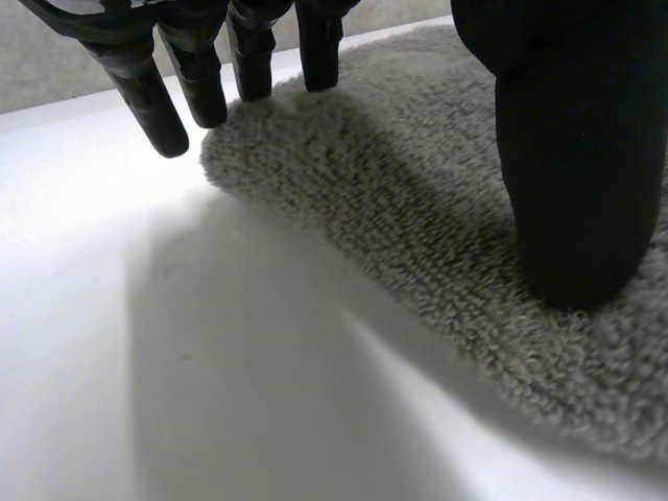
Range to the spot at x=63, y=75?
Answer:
I'd estimate 532 mm.
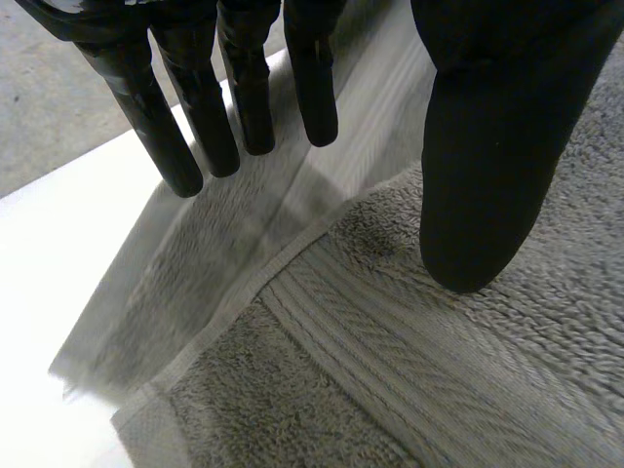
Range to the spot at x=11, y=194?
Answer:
I'd estimate 538 mm.
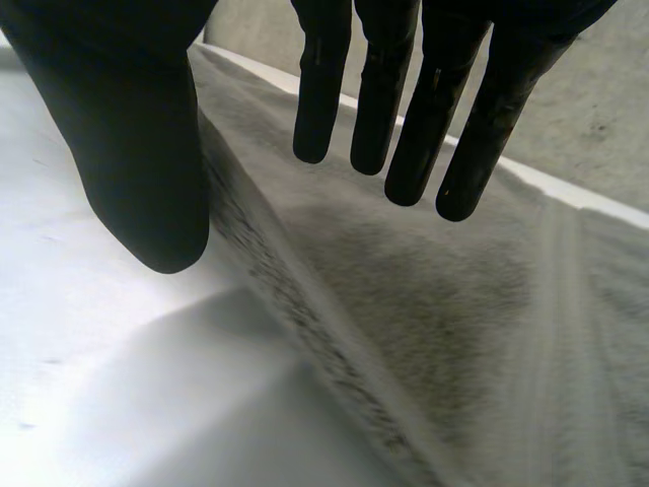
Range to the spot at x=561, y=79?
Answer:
I'd estimate 526 mm.
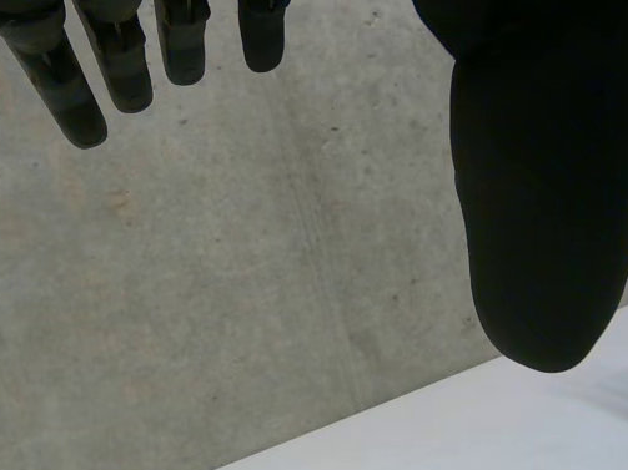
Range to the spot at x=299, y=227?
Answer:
I'd estimate 726 mm.
